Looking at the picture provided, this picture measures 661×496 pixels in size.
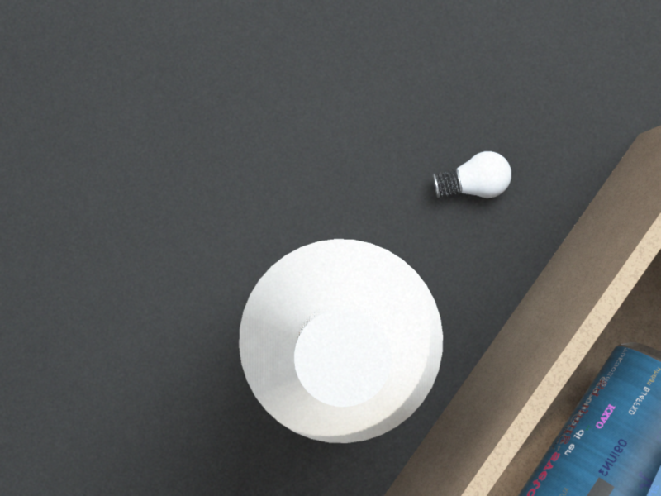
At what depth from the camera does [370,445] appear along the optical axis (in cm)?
84.1

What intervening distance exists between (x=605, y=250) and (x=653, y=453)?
10.1 centimetres

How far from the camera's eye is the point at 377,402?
0.622 metres

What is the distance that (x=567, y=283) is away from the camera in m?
0.730

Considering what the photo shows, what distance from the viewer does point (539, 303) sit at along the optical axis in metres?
0.768

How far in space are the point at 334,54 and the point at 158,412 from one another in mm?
190

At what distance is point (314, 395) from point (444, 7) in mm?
348

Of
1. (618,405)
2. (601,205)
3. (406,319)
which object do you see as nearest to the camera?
(406,319)

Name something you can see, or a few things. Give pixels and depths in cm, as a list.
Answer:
- bulb (476,177): 82.2 cm

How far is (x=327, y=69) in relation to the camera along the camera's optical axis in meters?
0.842

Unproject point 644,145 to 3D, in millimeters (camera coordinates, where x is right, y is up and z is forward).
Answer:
(141, 46, 793)

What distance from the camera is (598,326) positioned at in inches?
24.45

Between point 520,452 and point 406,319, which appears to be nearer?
point 406,319

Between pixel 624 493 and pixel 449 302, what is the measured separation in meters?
0.147

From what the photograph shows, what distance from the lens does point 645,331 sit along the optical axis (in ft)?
2.749

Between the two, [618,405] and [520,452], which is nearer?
[618,405]

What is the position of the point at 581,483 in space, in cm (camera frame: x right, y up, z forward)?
(10.6, -9.9, 74.0)

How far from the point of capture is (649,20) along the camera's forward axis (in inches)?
33.16
